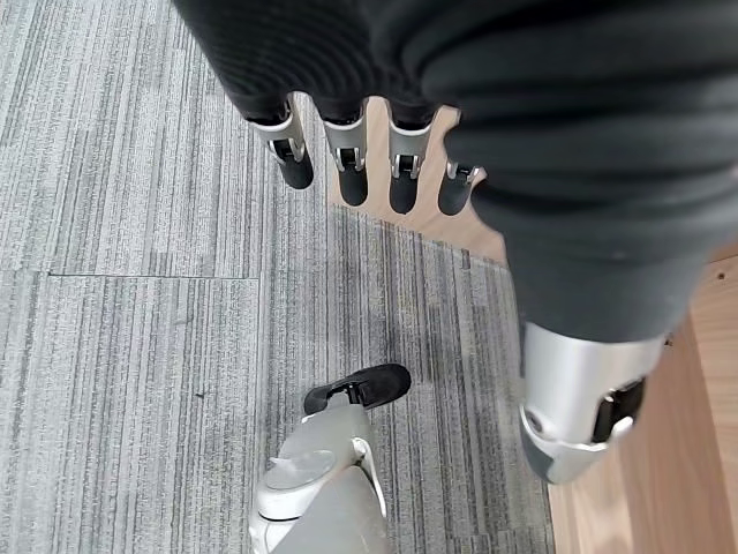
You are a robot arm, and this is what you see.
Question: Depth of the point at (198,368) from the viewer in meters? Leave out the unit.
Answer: 0.569

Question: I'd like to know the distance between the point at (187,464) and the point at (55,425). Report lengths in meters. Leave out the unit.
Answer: 0.189

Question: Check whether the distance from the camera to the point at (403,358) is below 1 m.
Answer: yes

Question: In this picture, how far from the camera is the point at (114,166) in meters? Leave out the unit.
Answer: 0.609

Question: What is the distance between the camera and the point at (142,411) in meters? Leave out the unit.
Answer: 0.540

